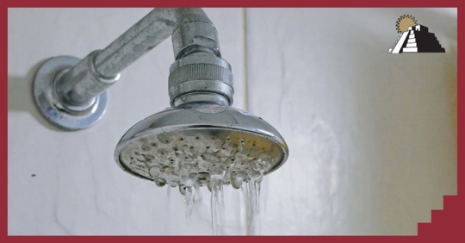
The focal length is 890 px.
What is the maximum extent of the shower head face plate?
3.3in.

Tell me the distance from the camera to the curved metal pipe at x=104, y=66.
21.5in.

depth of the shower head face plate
17.6in.

